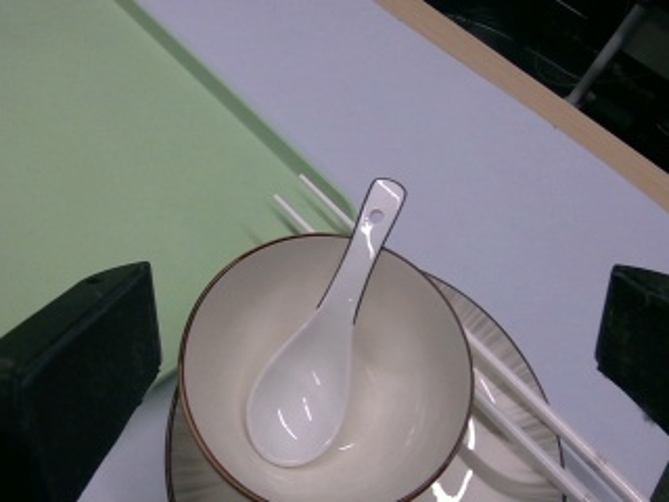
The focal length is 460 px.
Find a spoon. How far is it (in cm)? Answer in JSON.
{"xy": [297, 404], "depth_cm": 20.1}
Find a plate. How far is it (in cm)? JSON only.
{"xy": [488, 475], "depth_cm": 21.2}
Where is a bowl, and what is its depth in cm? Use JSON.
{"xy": [389, 454], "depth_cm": 19.6}
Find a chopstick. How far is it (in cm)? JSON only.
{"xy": [552, 469], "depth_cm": 20.7}
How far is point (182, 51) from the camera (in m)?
0.36
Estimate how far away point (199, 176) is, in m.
0.30
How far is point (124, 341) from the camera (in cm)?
7.6
